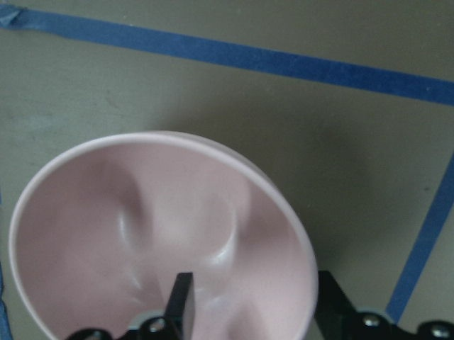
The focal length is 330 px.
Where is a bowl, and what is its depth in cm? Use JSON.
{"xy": [107, 213], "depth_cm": 16.9}
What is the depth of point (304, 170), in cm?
16.2
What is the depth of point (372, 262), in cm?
17.6
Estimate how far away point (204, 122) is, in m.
0.159
